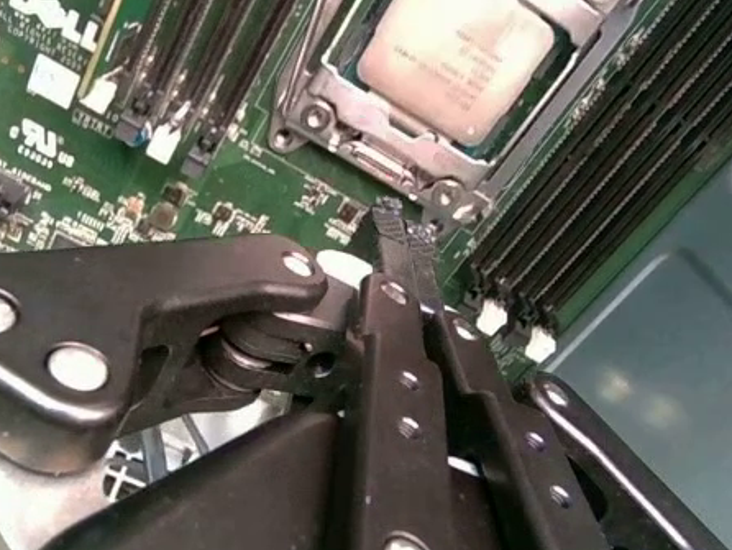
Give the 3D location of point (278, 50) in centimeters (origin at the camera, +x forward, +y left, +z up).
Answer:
(18.5, 2.5, 6.3)

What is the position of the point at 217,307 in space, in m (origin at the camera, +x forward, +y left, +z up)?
(0.096, 0.022, -0.005)

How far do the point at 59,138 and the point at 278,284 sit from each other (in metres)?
0.131

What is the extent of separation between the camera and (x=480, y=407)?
10.1 centimetres

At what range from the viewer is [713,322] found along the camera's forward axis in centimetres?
18.0

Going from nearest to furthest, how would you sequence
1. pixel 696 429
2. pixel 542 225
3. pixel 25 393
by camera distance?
pixel 25 393
pixel 696 429
pixel 542 225

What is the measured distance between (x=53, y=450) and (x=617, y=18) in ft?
0.582

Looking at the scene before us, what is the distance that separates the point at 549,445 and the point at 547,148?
124 mm

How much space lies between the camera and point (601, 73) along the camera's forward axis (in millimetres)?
190

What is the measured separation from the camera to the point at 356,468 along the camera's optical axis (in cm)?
7.3

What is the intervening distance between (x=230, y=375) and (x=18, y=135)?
13.8cm

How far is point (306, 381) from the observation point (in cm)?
11.2

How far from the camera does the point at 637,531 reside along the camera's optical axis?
0.329ft

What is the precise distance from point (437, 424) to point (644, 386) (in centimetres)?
12.6

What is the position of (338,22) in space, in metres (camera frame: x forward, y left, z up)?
(0.180, 0.008, 0.069)

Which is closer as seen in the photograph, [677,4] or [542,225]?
[677,4]

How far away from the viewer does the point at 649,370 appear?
0.192 m

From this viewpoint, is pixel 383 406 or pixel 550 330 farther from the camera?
pixel 550 330

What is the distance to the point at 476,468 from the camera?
0.313ft

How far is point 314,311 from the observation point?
11.3 cm

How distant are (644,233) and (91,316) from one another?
186 millimetres

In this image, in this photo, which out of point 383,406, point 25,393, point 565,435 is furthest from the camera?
point 565,435

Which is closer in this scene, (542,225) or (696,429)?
(696,429)
